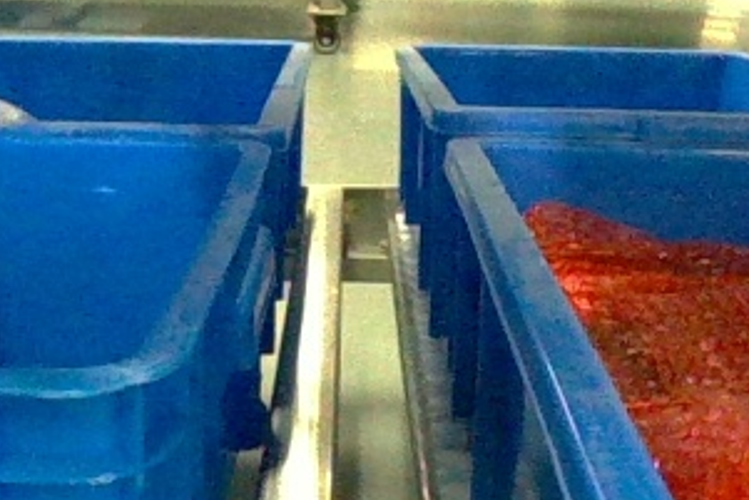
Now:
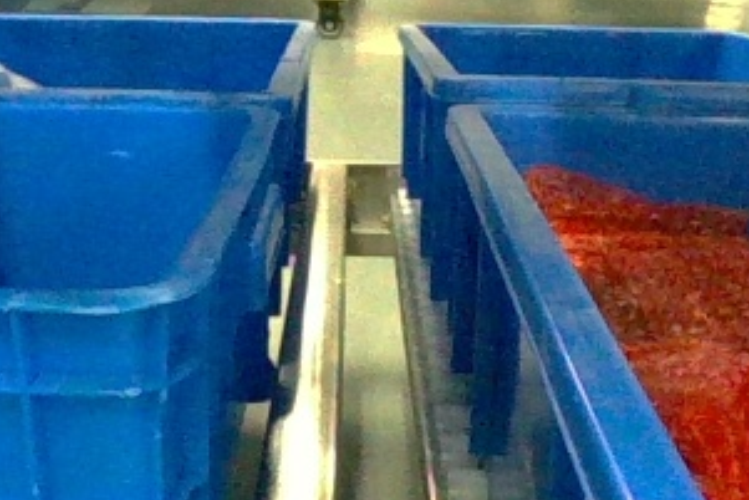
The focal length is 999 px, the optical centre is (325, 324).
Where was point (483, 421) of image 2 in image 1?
[487, 471]
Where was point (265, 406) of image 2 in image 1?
[257, 454]
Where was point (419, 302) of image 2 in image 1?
[418, 335]
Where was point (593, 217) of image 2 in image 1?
[599, 257]
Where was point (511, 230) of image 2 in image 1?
[517, 287]
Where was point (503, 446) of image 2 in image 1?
[508, 498]
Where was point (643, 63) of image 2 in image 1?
[647, 90]
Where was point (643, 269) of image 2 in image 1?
[652, 314]
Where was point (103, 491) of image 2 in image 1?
out of view
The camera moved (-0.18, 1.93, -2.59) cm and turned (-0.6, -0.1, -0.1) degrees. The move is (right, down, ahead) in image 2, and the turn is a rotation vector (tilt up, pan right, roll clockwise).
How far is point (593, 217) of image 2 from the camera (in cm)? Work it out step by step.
In image 1: (599, 257)
Lens distortion: small
With the camera's turn undone = (599, 257) rotated by (0.6, 0.1, 0.1) degrees = (601, 247)
Parallax in y = 247 - 217 = 30 px
Pixels from centre = 247 - 324 = -77 px
Depth = (focal length * move down - pixels from centre * move ahead) / parallax = (999 * 1.93 - (-77) * (-2.59)) / 30 = (1928.07 - 199.43) / 30 = 1728.64 / 30 = 57.6 cm
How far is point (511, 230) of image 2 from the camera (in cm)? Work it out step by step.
In image 1: (517, 287)
Lens distortion: small
With the camera's turn undone = (517, 287) rotated by (0.6, 0.1, 0.1) degrees = (519, 277)
Parallax in y = 277 - 230 = 47 px
Pixels from centre = 277 - 324 = -47 px
Depth = (focal length * move down - pixels from centre * move ahead) / parallax = (999 * 1.93 - (-47) * (-2.59)) / 47 = (1928.07 - 121.73) / 47 = 1806.34 / 47 = 38.4 cm
